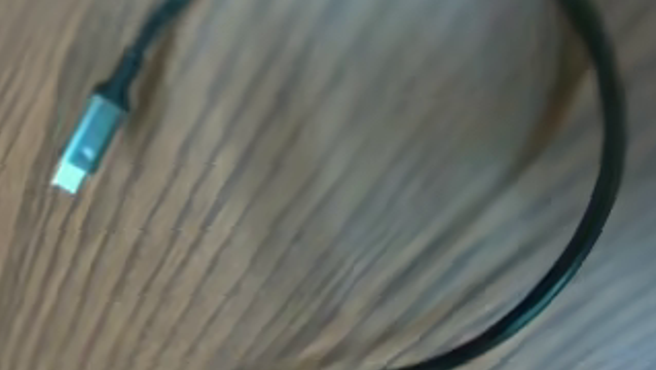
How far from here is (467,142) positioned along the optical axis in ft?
0.619

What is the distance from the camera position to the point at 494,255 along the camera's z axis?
7.75 inches

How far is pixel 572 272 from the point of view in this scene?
19.3 centimetres

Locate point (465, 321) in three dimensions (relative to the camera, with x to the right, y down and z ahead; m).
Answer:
(0.041, 0.041, 0.205)

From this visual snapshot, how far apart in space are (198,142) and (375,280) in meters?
0.070

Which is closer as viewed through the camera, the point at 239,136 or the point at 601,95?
the point at 601,95

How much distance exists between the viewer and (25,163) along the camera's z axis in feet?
0.744

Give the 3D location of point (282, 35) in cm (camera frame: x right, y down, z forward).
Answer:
(-1.3, -4.2, 19.2)

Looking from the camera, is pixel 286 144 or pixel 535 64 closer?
pixel 535 64

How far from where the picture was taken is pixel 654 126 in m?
0.177

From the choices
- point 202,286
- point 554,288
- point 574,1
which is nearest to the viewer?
point 574,1

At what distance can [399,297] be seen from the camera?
0.208 m

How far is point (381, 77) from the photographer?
0.620 ft

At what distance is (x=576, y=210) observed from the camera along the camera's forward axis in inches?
7.38

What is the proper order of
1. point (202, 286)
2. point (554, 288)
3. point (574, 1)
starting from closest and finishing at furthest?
point (574, 1), point (554, 288), point (202, 286)

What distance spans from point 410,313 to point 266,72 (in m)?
0.085

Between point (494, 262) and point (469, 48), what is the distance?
0.200ft

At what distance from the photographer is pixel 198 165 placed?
0.211m

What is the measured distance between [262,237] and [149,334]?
0.062 meters

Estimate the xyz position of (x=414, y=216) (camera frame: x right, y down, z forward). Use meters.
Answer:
(0.024, 0.009, 0.199)

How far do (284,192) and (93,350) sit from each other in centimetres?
10.5

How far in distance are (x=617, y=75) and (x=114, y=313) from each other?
17.9 centimetres
